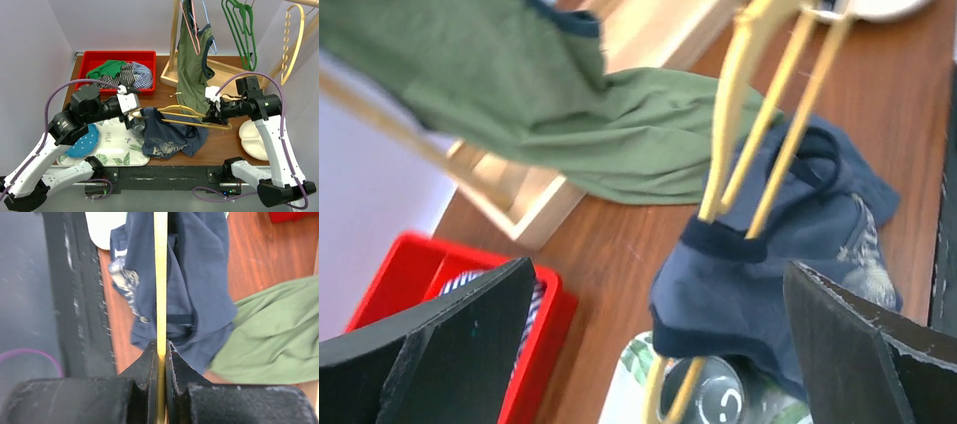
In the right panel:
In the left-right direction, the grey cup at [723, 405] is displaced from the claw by 5.1 cm right.
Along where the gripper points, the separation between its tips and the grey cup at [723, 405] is 4.7 cm.
